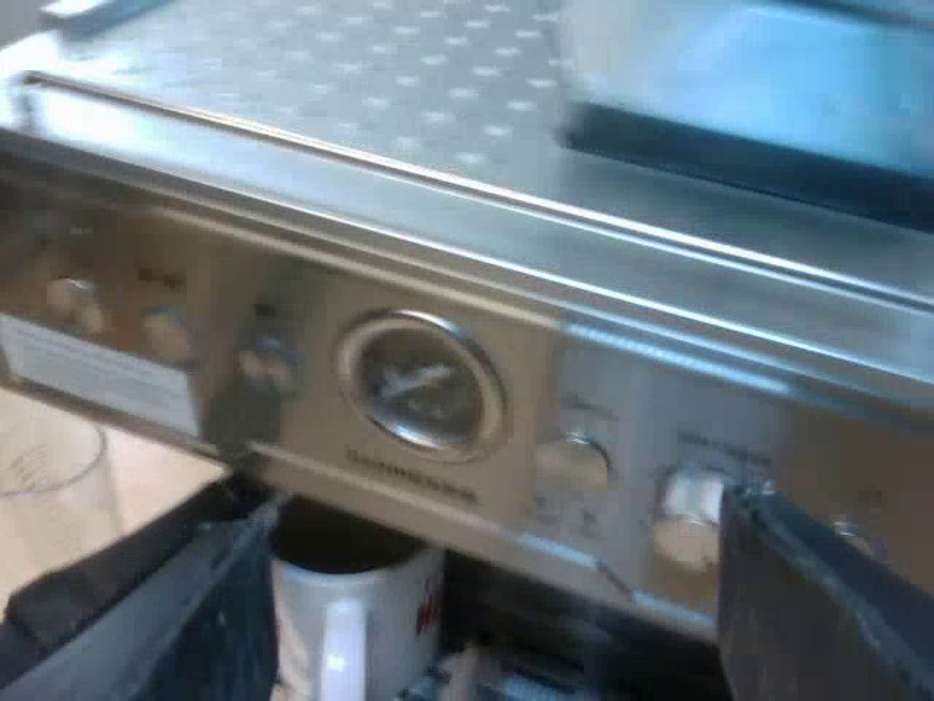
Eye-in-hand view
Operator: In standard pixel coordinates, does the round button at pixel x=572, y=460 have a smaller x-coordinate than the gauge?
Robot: no
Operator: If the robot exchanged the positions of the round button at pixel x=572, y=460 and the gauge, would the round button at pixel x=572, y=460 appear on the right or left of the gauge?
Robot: left
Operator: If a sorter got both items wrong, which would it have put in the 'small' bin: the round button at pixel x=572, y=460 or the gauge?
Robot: the gauge
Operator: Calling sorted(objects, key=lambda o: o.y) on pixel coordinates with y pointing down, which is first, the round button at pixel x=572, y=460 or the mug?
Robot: the round button
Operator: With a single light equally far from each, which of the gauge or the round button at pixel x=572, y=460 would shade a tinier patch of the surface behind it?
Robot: the round button
